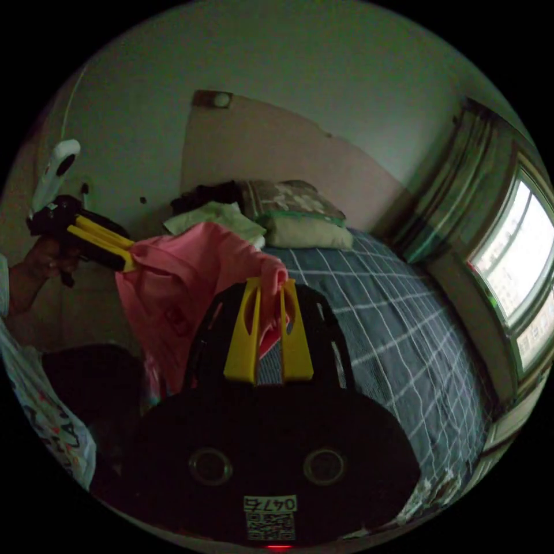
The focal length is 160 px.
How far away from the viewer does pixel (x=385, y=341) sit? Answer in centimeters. 54.3
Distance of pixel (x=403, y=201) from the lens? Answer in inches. 46.3
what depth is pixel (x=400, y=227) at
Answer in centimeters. 134.5
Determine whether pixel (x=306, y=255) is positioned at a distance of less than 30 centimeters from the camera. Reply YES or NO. NO
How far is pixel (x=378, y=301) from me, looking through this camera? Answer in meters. 0.706
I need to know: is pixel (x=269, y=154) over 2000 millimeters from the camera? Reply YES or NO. NO
